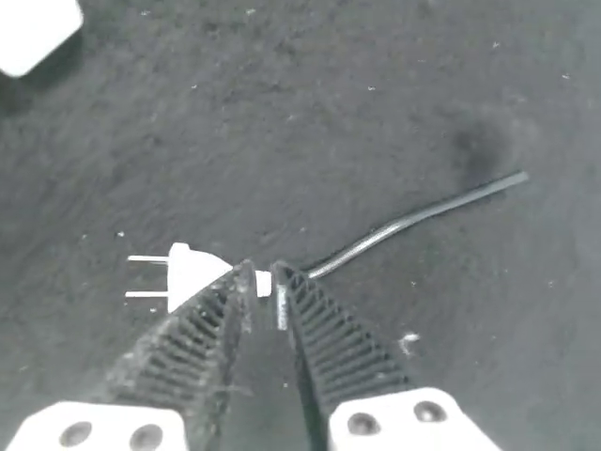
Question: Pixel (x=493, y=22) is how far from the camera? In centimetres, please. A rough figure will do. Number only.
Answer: 20

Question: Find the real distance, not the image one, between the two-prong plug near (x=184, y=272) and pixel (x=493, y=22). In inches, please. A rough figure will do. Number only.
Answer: 7

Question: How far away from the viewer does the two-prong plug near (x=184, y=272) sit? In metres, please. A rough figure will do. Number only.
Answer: 0.15

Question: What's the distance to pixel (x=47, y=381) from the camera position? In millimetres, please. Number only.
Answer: 141

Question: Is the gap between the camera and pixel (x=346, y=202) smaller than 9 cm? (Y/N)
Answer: N

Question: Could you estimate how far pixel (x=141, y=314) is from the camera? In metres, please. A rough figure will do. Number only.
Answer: 0.15

